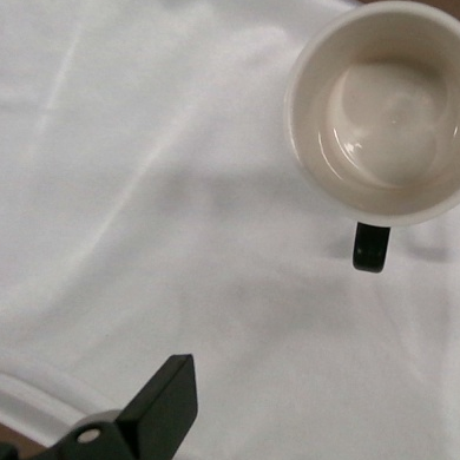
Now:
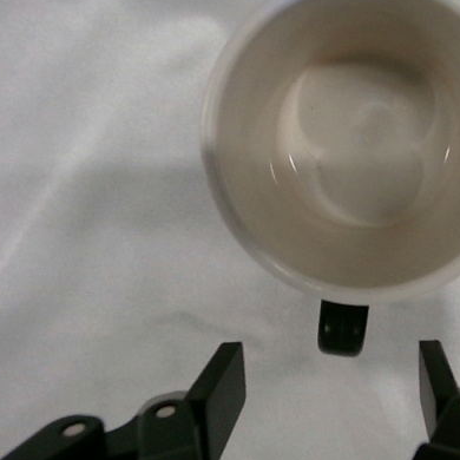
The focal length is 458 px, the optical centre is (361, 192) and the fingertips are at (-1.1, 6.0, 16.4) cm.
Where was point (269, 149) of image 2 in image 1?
[320, 126]
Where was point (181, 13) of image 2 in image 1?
[257, 22]
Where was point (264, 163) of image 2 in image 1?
[317, 137]
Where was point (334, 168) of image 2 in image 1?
[368, 142]
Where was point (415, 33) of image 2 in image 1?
[430, 44]
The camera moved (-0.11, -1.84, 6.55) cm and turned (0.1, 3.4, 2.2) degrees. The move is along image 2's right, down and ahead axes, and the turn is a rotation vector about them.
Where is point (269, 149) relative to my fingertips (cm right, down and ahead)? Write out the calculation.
Match in image 1: (320, 126)
Lens distortion: small
With the camera's turn undone = (320, 126) rotated by (-0.1, -3.4, -2.2) degrees = (290, 128)
Parallax in x = 290 - 269 = 21 px
Pixels from centre = 290 - 361 = -71 px
Depth = (focal length * move right - pixels from centre * move ahead) / parallax = (458 * (-0.11) - (-71) * 6.55) / 21 = (-50.38 - (-465.05)) / 21 = 414.67 / 21 = 19.7 cm
Right of the camera = (x - centre x) * depth / focal length = (269 - 361) * 19.7 / 458 = -4.0 cm
Down from the camera = (y - centre y) * depth / focal length = (149 - 192) * 19.7 / 458 = -1.8 cm
Offset = (right, down, depth) - fingertips = (-4.0, -1.8, 19.7) - (-1.1, 6.0, 16.4) = (-2.9, -7.8, 3.3) cm
Between the fingers? no
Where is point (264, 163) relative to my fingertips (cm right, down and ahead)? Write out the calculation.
Match in image 1: (317, 137)
Lens distortion: small
With the camera's turn undone = (317, 137) rotated by (-0.1, -3.4, -2.2) degrees = (287, 140)
Parallax in x = 287 - 264 = 23 px
Pixels from centre = 287 - 361 = -74 px
Depth = (focal length * move right - pixels from centre * move ahead) / parallax = (458 * (-0.11) - (-74) * 6.55) / 23 = (-50.38 - (-484.7)) / 23 = 434.32 / 23 = 18.9 cm
Right of the camera = (x - centre x) * depth / focal length = (264 - 361) * 18.9 / 458 = -4.0 cm
Down from the camera = (y - centre y) * depth / focal length = (163 - 192) * 18.9 / 458 = -1.2 cm
Offset = (right, down, depth) - fingertips = (-4.0, -1.2, 18.9) - (-1.1, 6.0, 16.4) = (-2.9, -7.2, 2.5) cm
Between the fingers? no
